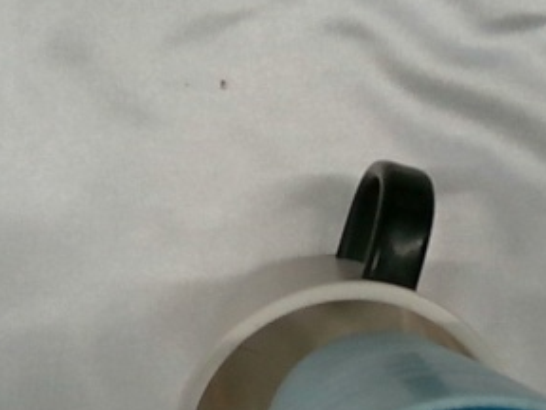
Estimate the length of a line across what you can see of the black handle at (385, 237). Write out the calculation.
Physical size ~ 3.3 cm
Edges: (373, 280), (406, 166)
Size in the image = sqrt((406 - 373)**2 + (280 - 166)**2) = 119 px
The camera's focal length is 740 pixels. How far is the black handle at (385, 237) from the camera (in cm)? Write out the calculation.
Distance from the camera = focal length * physical size / size in the image = 740 * 3.3 / 119 = 20.5 cm
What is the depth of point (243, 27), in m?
0.26
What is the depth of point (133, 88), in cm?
26.4
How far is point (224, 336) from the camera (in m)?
0.26
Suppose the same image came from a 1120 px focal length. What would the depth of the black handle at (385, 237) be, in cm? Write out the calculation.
Distance from the camera = focal length * physical size / size in the image = 1120 * 3.3 / 119 = 31.1 cm
